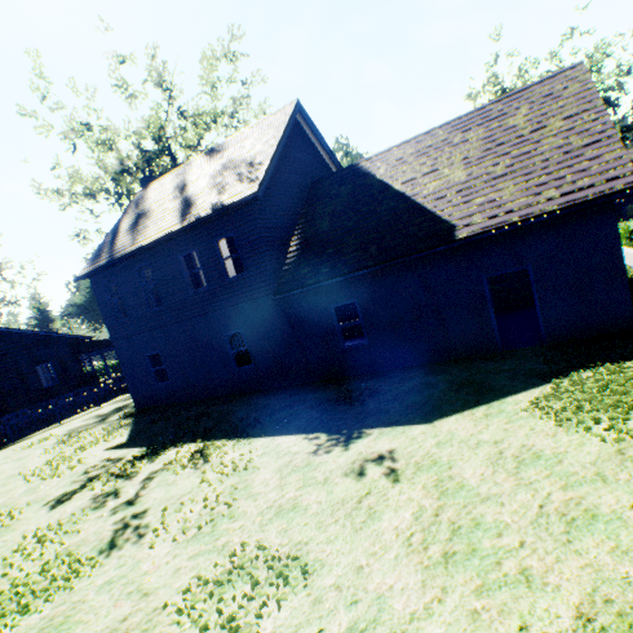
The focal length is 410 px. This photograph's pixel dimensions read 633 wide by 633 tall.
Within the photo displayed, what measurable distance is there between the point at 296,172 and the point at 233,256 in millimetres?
5212

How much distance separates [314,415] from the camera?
35.9 ft

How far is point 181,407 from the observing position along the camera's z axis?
687 inches

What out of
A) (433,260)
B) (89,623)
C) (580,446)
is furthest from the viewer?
(433,260)

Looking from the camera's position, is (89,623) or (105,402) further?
(105,402)

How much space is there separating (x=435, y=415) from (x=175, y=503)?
18.2 ft

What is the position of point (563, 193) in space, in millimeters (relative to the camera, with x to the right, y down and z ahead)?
(6250, -3078, 10821)

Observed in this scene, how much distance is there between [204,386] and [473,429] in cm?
1303

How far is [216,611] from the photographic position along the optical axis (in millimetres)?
4444

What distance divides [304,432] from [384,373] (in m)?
4.38

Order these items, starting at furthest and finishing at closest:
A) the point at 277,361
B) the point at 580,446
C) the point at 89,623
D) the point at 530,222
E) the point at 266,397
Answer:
the point at 277,361 → the point at 266,397 → the point at 530,222 → the point at 580,446 → the point at 89,623

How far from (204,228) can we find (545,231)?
1152 cm

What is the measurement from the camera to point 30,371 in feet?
89.7

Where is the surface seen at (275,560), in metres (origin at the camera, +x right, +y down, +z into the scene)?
(-0.53, 3.15, 5.10)

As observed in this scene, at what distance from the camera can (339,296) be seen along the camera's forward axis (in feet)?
46.2

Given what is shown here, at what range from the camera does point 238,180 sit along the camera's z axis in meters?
16.2

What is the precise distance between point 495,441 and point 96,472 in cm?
1064

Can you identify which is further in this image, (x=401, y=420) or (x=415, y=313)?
(x=415, y=313)

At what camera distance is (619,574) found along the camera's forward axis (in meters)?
3.58

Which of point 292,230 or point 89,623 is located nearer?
point 89,623

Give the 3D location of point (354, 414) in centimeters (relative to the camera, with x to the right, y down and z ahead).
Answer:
(94, 245, 1013)

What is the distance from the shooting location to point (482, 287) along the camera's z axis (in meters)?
12.0

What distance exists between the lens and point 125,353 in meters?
19.8
